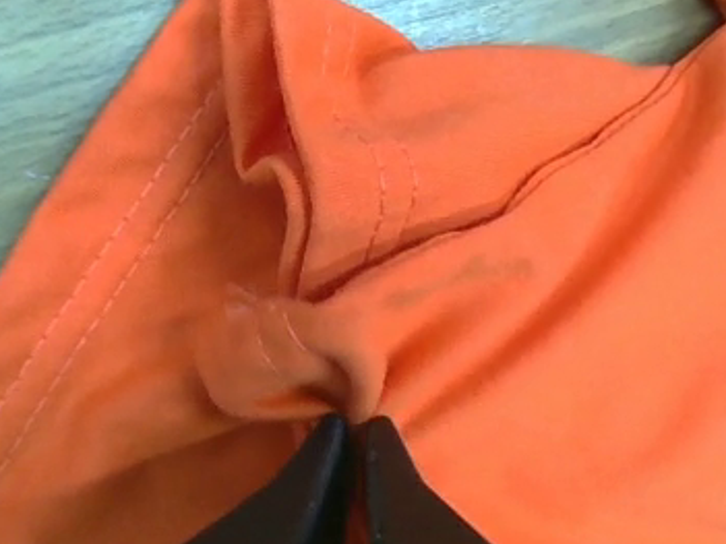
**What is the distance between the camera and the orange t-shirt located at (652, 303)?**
Looking through the camera, the orange t-shirt located at (652, 303) is about 6.6 in away.

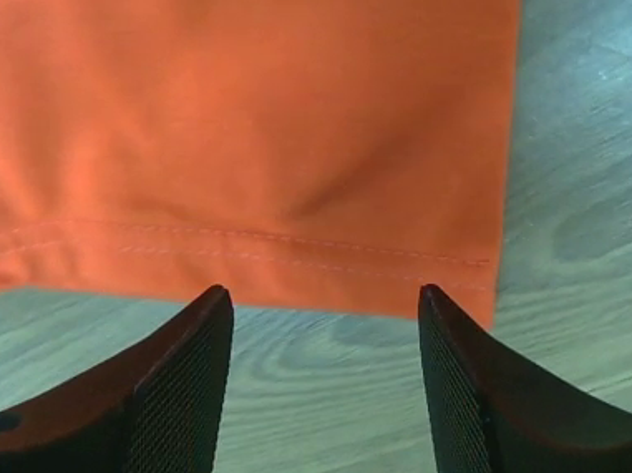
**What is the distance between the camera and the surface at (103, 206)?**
Looking through the camera, the surface at (103, 206) is about 7.0 in away.

